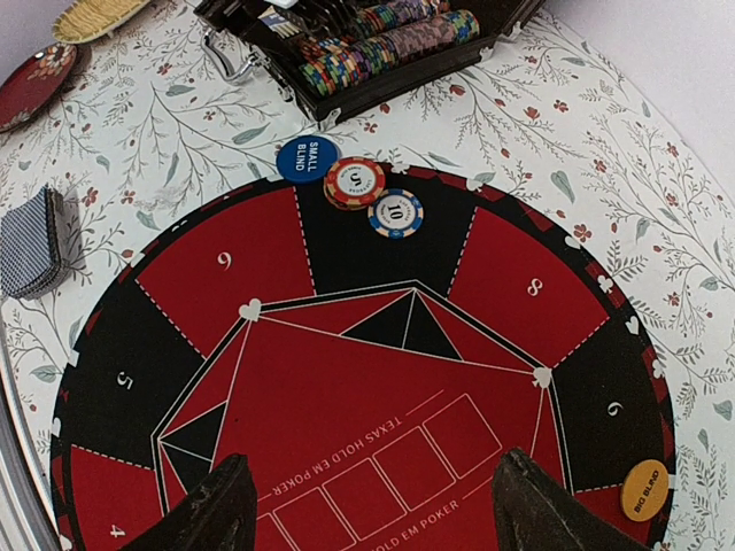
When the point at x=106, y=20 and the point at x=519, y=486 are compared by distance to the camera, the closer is the point at x=519, y=486.
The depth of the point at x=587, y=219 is 11.4 in.
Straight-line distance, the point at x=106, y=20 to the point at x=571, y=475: 28.1 in.
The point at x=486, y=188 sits 11.5 in from the camera.
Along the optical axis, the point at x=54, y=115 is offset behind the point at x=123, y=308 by 2.9 in.
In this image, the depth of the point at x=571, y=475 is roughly 8.7 in.
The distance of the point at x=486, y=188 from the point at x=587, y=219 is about 3.6 in.
